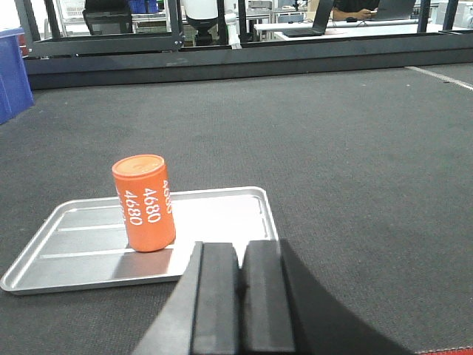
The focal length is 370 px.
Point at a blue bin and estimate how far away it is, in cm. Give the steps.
Pixel: (15, 92)
Edge pixels: (16, 29), (16, 114)
Apparent span = 114 - 29 = 85 px
Actual span: about 18.2 cm
Distance from the camera = focal length * actual span / apparent span = 370 * 18.2 / 85 = 79.2 cm
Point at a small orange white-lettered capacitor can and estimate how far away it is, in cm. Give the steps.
Pixel: (142, 183)
Edge pixels: (136, 155), (157, 249)
Apparent span = sqrt((157 - 136)^2 + (249 - 155)^2) = 96 px
Actual span: about 8.9 cm
Distance from the camera = focal length * actual span / apparent span = 370 * 8.9 / 96 = 34.3 cm
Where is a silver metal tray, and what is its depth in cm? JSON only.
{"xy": [79, 251], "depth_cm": 34.8}
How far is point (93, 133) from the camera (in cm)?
66.0
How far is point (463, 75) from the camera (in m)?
0.89
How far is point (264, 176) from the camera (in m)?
0.47
